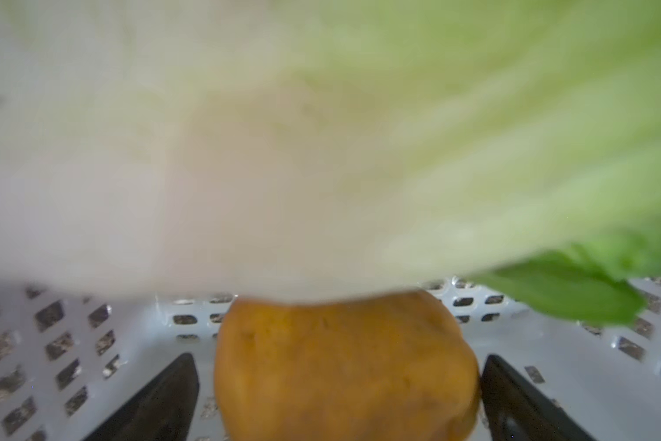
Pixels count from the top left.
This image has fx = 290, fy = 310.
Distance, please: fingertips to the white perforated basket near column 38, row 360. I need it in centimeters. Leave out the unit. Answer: 8.8
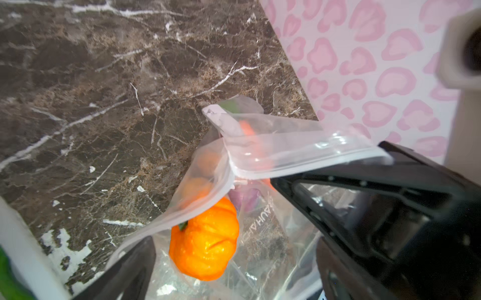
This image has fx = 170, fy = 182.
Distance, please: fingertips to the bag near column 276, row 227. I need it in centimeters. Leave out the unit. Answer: 29.9
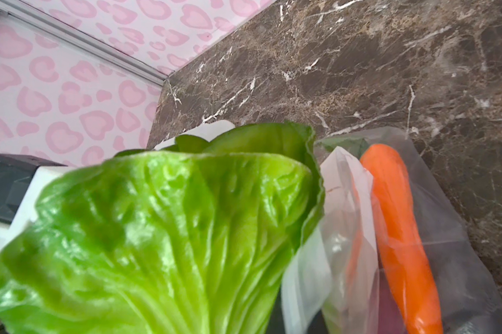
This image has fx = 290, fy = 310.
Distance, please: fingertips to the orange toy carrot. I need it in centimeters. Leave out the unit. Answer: 11.1
